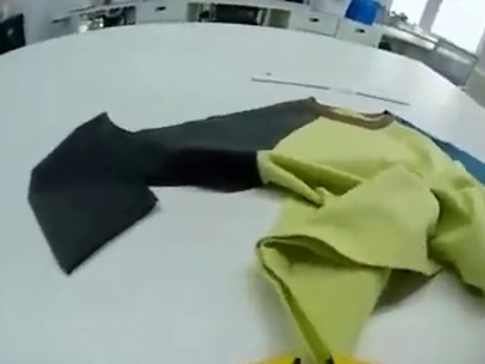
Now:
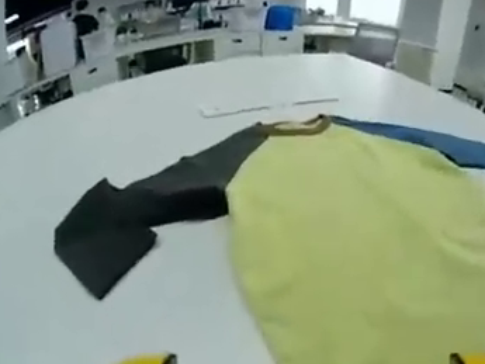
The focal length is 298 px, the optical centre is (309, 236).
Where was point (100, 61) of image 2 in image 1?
[171, 1]
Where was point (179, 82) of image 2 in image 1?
[241, 38]
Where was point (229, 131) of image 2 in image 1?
[277, 99]
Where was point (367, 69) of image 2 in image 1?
[438, 82]
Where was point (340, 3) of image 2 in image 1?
[425, 15]
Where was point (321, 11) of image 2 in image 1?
[404, 17]
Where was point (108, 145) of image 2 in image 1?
[139, 81]
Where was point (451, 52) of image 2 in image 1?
out of view
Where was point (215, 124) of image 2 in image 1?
[263, 89]
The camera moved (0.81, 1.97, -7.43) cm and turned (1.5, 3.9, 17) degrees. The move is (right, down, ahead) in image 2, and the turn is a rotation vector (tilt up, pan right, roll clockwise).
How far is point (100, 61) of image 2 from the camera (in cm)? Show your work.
In image 1: (171, 1)
Lens distortion: too large to triangulate
Estimated depth ≈ 150.3 cm
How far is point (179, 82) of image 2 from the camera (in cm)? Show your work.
In image 1: (241, 38)
Lens distortion: too large to triangulate
Estimated depth ≈ 72.2 cm
